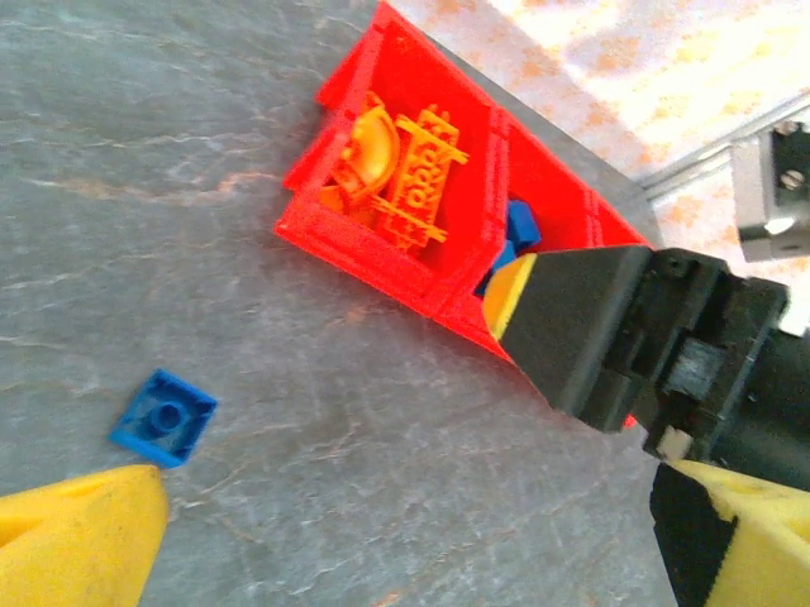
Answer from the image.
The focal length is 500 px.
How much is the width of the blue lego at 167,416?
Something like 32 millimeters.
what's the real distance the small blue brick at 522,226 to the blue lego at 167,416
The distance is about 326 millimeters.
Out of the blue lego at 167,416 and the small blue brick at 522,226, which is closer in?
Should be the blue lego.
